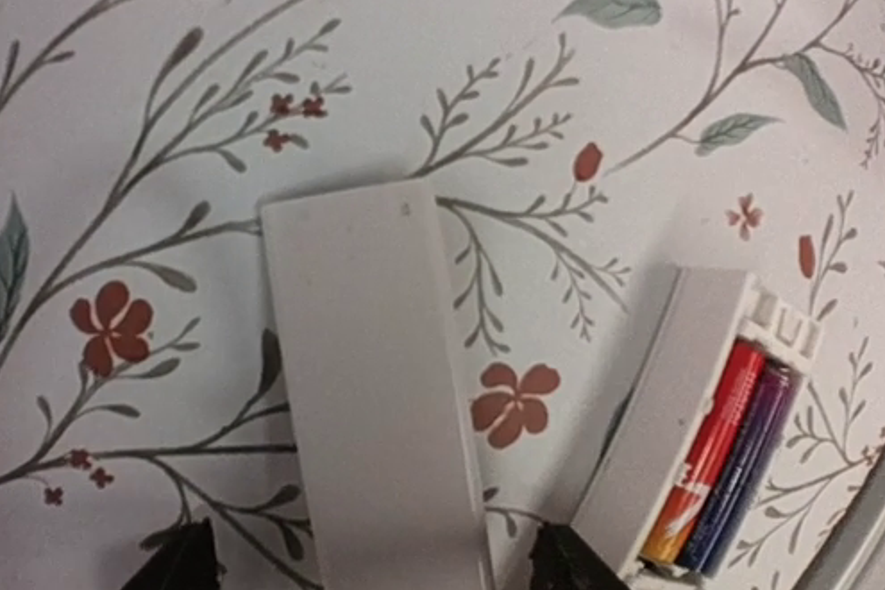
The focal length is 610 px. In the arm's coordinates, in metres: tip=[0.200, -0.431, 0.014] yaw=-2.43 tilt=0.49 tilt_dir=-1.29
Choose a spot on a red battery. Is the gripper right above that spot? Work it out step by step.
Red battery: at (710, 449)
Spot straight below the gripper: (364, 529)
Error right in the picture ~ 0.060 m
Error up in the picture ~ 0.014 m
Picture right, in the arm's axes = (cos(yaw), sin(yaw)) = (cos(-2.43), sin(-2.43)) = (-0.757, -0.653)
Picture up, in the arm's axes = (-sin(yaw), cos(yaw)) = (0.653, -0.757)
Move = error right * picture right + error up * picture up = 0.060 * (-0.757, -0.653) + 0.014 * (0.653, -0.757) = (-0.036, -0.050) m
Goal = tip + move = (0.200, -0.431) + (-0.036, -0.050) = (0.164, -0.481) m
Distance to move = sqrt((-0.036)**2 + (-0.050)**2) = 0.062 m
Lined up (within 0.02 m)? 0.062 >= 0.02, so no
